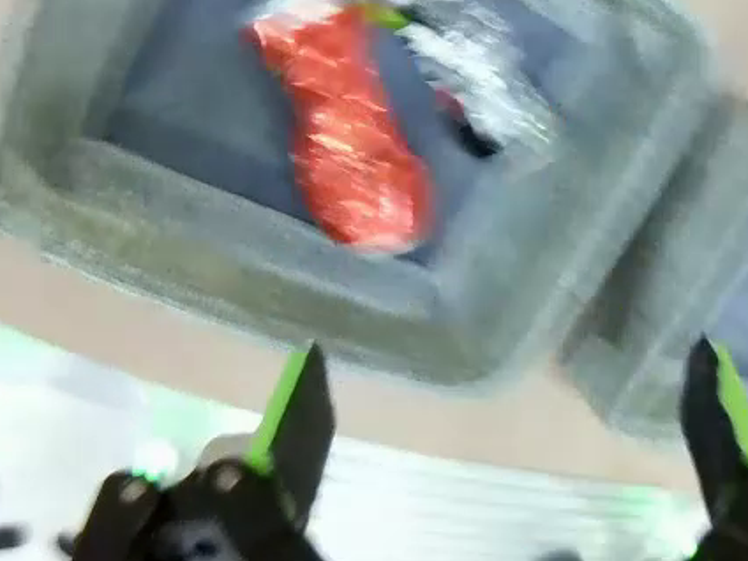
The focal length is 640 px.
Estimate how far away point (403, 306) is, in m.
0.363
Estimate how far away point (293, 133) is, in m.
0.317
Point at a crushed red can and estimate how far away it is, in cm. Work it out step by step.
Position in the image: (367, 187)
Opposite edges: (295, 139), (389, 101)
Apparent size = √((389 - 295)² + (139 - 101)²) = 101 px
Actual size ≈ 4.6 cm
Distance from the camera = focal length · actual size / apparent size = 640 · 4.6 / 101 = 29.1 cm
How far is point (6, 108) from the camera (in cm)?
21.9
